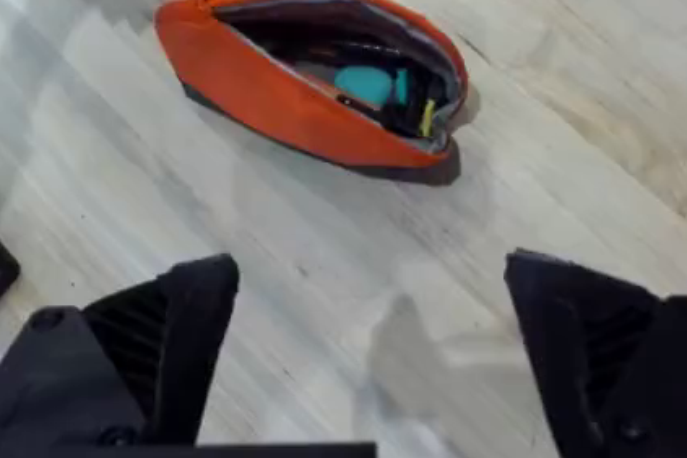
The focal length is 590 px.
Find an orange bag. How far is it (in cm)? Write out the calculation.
Pixel: (236, 33)
Opposite edges: (162, 8), (453, 114)
Span in the image = √((453 - 162)² + (114 - 8)²) = 310 px
Actual span ≈ 21.3 cm
Distance from the camera = focal length · actual span / span in the image = 590 · 21.3 / 310 = 40.5 cm
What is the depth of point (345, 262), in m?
0.446
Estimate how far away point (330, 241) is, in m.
0.449
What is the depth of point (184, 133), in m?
0.482
